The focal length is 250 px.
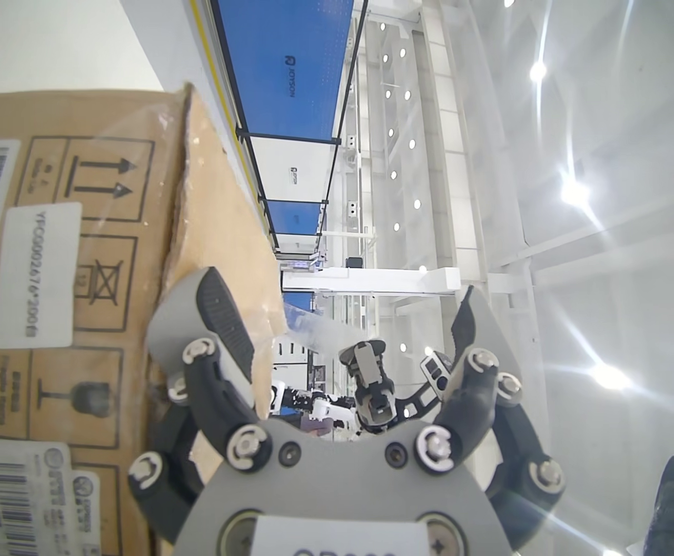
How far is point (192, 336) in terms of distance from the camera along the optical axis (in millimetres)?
78

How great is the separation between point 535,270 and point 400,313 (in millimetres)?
3433

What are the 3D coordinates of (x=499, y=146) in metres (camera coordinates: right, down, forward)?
(3.019, -2.570, 4.785)

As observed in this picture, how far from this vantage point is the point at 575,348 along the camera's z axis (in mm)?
3755

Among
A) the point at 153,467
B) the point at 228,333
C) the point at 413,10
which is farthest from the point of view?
the point at 413,10

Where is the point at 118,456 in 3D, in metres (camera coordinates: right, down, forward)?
(-0.072, 0.057, 0.074)

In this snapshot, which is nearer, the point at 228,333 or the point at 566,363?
the point at 228,333

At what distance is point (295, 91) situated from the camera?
226.4 centimetres

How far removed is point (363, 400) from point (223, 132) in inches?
109.51

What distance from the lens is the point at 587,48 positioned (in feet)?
9.800

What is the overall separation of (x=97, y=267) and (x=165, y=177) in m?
0.036

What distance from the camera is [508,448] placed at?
70mm

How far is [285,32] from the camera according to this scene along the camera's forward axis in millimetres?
1794

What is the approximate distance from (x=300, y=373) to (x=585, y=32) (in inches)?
236.50

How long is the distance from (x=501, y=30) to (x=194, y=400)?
23.110ft

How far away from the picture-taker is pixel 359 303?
7.422 metres

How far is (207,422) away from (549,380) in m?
5.687

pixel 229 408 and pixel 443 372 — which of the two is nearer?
pixel 229 408

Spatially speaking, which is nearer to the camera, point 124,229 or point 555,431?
point 124,229

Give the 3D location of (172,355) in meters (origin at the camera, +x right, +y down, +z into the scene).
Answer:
(-0.053, 0.024, 0.076)

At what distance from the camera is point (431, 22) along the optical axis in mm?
5525

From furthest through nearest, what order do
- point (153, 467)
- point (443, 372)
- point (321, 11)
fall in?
point (321, 11) → point (443, 372) → point (153, 467)

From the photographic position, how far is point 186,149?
87mm
